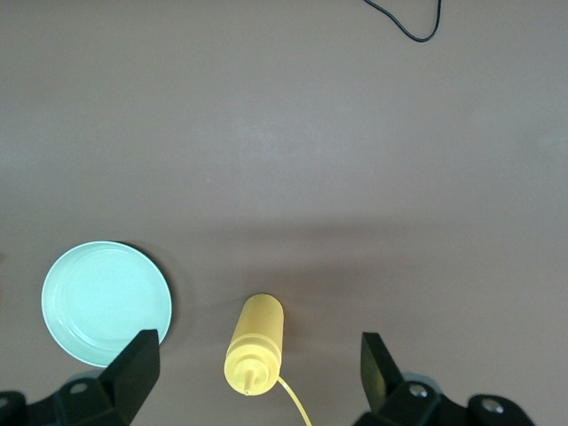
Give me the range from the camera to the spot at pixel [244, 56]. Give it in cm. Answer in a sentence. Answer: The spot at pixel [244, 56] has a depth from the camera of 49.7 centimeters.
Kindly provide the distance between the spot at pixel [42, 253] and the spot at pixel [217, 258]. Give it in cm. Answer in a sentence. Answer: The spot at pixel [217, 258] lies at a distance from the spot at pixel [42, 253] of about 27.9 centimeters.
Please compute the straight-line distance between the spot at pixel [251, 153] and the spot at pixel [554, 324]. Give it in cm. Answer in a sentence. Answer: The distance from the spot at pixel [251, 153] to the spot at pixel [554, 324] is 53.9 centimeters.
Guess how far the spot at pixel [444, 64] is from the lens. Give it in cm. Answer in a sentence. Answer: The spot at pixel [444, 64] sits 49.4 centimeters from the camera.
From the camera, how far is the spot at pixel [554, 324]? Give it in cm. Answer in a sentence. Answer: The distance between the camera and the spot at pixel [554, 324] comes out to 53.2 centimeters.
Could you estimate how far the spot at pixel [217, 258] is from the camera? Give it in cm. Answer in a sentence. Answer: The depth of the spot at pixel [217, 258] is 53.1 centimeters.
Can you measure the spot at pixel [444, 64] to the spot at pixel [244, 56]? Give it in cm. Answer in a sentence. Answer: The distance separating the spot at pixel [444, 64] and the spot at pixel [244, 56] is roughly 29.0 centimeters.
